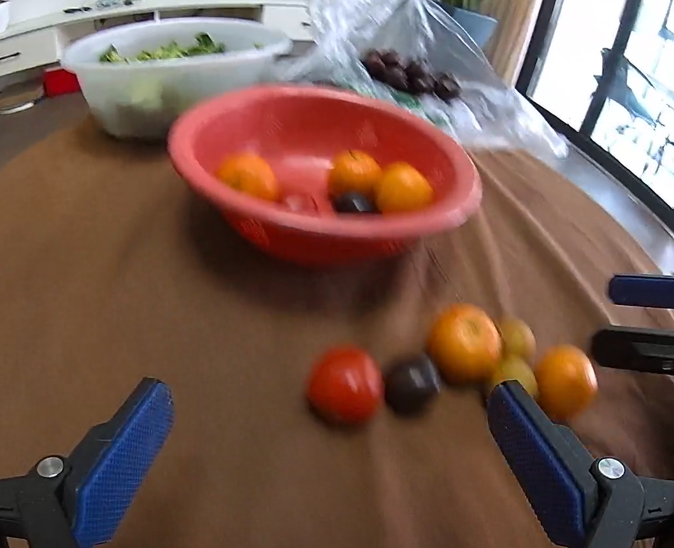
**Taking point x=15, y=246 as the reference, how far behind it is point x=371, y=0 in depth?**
about 15.1 centimetres

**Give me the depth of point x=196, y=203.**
about 26.4 centimetres

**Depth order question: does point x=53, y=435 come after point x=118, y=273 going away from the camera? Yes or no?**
no

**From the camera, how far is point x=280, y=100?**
about 30.0 centimetres

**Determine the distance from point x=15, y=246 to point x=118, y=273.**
about 9.3 centimetres

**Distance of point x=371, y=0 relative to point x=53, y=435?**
about 46.3 centimetres

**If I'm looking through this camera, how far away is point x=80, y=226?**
about 22.8 centimetres

